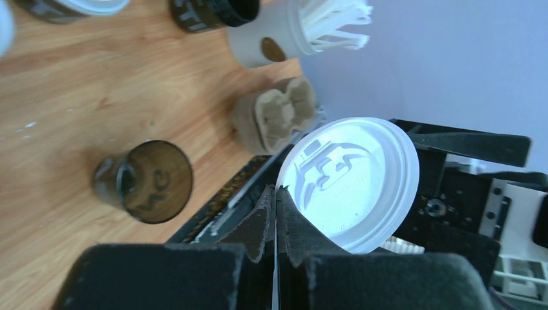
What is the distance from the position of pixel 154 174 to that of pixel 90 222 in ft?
0.291

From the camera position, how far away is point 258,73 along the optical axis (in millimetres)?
591

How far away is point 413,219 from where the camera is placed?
252mm

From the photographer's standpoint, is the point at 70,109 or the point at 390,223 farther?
the point at 70,109

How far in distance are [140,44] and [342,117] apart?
1.935 feet

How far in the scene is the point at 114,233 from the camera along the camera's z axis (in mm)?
345

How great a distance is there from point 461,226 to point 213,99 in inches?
15.73

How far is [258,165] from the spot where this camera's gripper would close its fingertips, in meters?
0.454

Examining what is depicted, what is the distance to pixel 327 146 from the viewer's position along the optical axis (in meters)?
0.151

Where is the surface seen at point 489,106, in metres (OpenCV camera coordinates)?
(0.485, -0.117, 0.636)

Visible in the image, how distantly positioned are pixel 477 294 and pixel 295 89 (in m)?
0.572

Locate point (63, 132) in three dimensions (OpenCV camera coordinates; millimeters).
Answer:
(-236, -28, 302)

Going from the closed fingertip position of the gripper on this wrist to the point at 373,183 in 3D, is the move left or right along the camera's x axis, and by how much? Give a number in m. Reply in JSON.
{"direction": "right", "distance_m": 0.059}

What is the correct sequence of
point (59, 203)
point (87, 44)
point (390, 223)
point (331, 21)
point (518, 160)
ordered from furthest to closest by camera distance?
point (331, 21) > point (87, 44) > point (59, 203) > point (518, 160) > point (390, 223)

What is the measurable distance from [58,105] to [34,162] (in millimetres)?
65

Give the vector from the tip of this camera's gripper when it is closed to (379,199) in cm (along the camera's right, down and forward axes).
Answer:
(6.4, 0.8, 2.4)

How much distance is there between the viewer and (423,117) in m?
0.719

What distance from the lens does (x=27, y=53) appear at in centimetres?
27.8

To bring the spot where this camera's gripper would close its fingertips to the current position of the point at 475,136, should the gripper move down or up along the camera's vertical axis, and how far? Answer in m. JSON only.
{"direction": "up", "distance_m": 0.033}

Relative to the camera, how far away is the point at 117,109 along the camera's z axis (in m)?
0.350

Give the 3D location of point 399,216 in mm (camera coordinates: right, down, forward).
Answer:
(75, 37, 172)

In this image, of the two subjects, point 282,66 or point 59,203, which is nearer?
point 59,203

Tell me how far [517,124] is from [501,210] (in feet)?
1.848

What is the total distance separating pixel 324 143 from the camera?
149 millimetres

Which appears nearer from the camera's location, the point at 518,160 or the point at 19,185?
the point at 518,160

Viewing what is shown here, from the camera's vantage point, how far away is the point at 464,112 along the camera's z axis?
0.668 meters

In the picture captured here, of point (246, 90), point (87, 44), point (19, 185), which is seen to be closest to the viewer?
point (19, 185)
